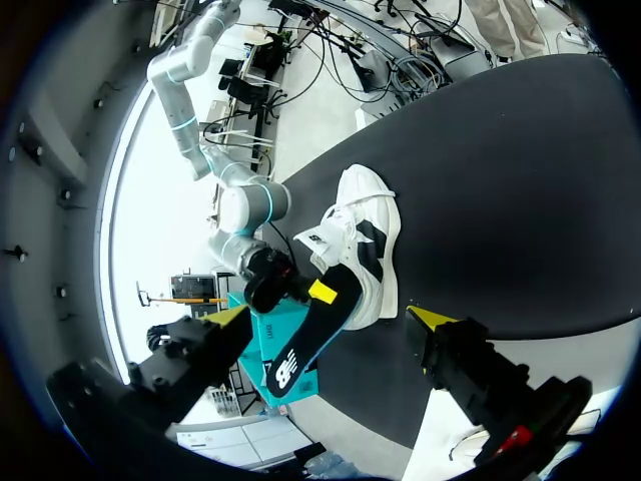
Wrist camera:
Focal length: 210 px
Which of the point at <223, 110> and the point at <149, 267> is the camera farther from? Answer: the point at <223, 110>
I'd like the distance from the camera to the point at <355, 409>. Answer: 0.39 m
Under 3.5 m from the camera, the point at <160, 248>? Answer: yes
